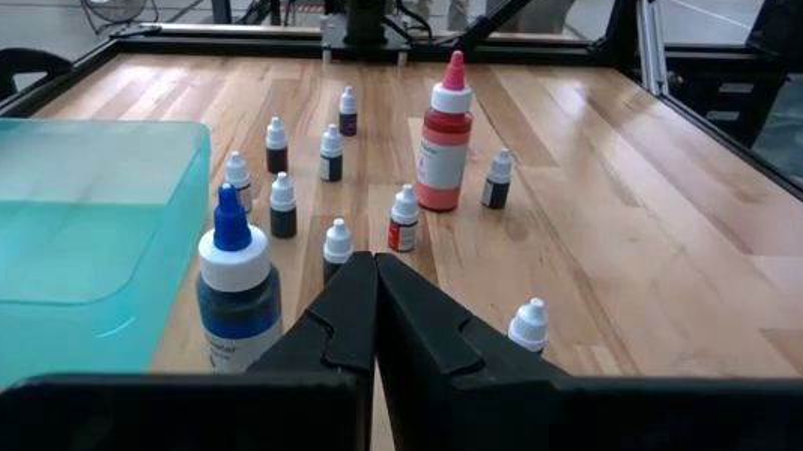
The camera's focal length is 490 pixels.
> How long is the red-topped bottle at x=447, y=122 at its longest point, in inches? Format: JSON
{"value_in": 4.7}
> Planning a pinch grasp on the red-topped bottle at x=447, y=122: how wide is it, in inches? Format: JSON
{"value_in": 1.4}
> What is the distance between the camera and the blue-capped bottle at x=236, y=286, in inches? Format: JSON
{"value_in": 7.2}
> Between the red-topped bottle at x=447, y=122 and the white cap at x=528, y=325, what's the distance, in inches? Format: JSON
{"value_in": 6.2}
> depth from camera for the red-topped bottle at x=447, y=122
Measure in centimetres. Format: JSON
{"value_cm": 34.4}
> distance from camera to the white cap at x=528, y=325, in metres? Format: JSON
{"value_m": 0.235}
